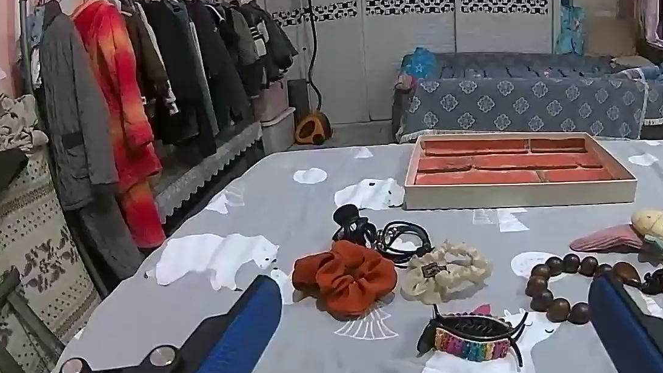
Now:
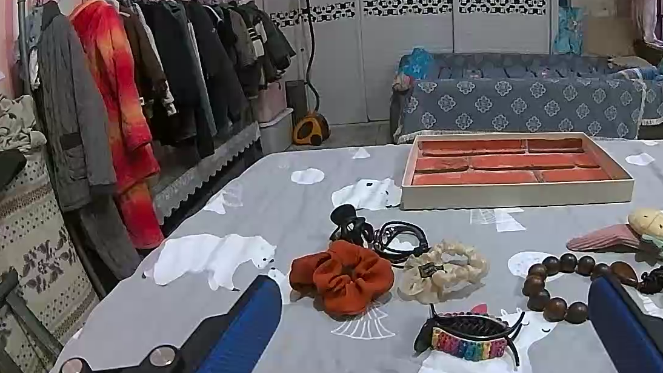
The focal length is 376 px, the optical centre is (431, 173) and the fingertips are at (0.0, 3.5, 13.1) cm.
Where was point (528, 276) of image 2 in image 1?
[531, 276]
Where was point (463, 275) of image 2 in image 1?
[466, 275]
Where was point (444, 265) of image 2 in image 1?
[447, 265]
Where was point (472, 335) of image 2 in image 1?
[475, 336]
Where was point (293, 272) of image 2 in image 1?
[296, 272]
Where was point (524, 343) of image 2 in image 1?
[527, 344]
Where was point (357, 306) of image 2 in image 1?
[360, 307]
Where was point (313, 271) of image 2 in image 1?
[315, 271]
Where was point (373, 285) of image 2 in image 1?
[376, 285]
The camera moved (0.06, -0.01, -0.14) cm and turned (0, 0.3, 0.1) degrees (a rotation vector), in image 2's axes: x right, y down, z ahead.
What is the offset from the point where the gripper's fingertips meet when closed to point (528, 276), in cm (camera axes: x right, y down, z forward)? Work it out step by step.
Same point in image 1: (531, 276)
Lens distortion: small
Corrected for the turn = (531, 276) rotated by (0, -0.3, -0.1) degrees = (529, 276)
Disparity in x = 529 - 528 = 1 px, too small to triangulate
Estimated depth ≈ 35.3 cm
Right of the camera ≈ 9.6 cm
Down from the camera ≈ 10.1 cm
Offset = (right, down, depth) - fingertips = (9.6, 10.1, 35.3) - (0.0, 3.5, 13.1) = (9.6, 6.6, 22.2) cm
Is that point where the fingertips would close? no
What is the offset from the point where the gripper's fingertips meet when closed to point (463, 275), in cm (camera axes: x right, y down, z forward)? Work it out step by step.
Same point in image 1: (466, 275)
Lens distortion: small
Corrected for the turn = (466, 275) rotated by (0, -0.3, -0.1) degrees = (464, 275)
Disparity in x = 464 - 463 = 1 px, too small to triangulate
Estimated depth ≈ 33.2 cm
Right of the camera ≈ 2.9 cm
Down from the camera ≈ 9.2 cm
Offset = (right, down, depth) - fingertips = (2.9, 9.2, 33.2) - (0.0, 3.5, 13.1) = (2.9, 5.7, 20.1) cm
Is that point where the fingertips would close? no
